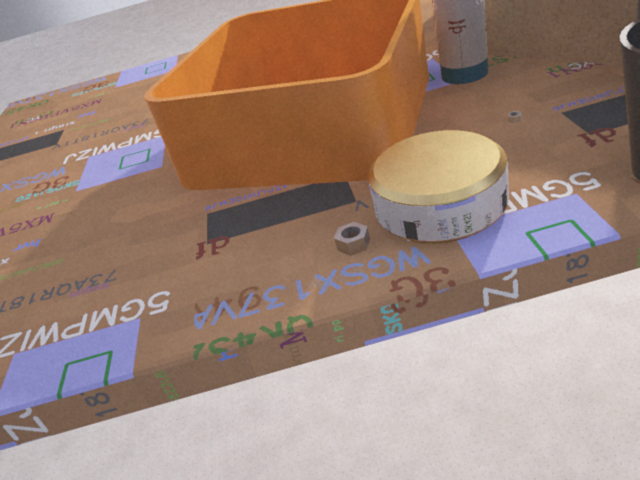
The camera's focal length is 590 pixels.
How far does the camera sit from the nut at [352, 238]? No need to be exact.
It's roughly 36 cm from the lens.

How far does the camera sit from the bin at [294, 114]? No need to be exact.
It's roughly 41 cm from the lens.

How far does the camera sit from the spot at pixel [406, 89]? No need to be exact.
It's roughly 45 cm from the lens.

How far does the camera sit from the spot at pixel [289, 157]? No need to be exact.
It's roughly 44 cm from the lens.

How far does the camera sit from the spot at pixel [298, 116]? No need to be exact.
It's roughly 41 cm from the lens.

